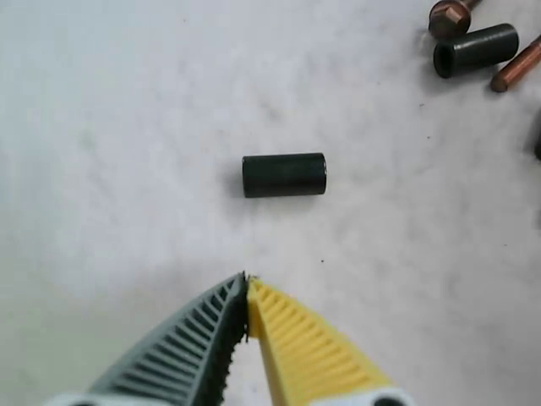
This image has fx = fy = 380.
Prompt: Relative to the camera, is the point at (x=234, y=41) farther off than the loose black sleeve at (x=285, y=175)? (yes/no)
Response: yes

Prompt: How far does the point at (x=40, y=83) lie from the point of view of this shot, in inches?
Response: Roughly 7.2in.

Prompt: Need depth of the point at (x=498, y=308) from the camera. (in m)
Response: Estimated at 0.149m.

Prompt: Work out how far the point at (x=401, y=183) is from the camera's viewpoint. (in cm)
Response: The camera is 16.6cm from the point at (x=401, y=183).

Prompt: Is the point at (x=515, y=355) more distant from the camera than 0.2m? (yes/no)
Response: no

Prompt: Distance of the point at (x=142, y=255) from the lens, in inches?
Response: Roughly 6.1in.

